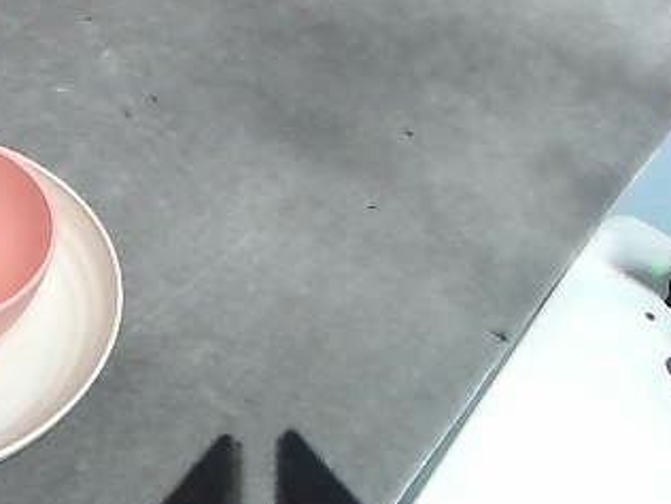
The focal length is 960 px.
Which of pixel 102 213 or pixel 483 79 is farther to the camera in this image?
pixel 483 79

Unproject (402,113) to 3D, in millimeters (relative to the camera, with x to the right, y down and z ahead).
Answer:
(44, -92, 645)

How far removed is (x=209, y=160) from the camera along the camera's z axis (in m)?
0.560

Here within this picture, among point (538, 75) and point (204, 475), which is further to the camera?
point (538, 75)

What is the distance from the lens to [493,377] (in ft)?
1.684

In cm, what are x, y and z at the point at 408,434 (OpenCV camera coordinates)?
(3.5, 8.8, 47.1)

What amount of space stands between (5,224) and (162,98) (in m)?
0.163

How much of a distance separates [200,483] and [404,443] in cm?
37.0

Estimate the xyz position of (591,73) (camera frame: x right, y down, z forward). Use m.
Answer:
(0.192, -0.135, 0.745)

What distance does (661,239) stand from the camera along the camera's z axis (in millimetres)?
623

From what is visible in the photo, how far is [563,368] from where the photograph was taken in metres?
0.527

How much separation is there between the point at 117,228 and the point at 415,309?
0.166 meters

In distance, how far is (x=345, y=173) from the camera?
58.7 cm

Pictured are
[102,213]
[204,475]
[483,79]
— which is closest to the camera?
[204,475]

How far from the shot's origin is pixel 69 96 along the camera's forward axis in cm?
56.4

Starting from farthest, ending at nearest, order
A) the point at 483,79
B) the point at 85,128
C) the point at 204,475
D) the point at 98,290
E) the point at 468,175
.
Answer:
the point at 483,79
the point at 468,175
the point at 85,128
the point at 98,290
the point at 204,475

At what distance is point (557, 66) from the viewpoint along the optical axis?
0.739 metres

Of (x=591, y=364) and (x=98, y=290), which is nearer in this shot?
(x=98, y=290)

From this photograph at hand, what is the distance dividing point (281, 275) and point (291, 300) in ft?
0.059

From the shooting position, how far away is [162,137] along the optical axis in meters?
0.563

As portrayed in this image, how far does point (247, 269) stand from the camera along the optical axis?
51.2cm

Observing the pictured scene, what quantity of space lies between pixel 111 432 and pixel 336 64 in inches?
13.05

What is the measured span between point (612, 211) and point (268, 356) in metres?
0.281
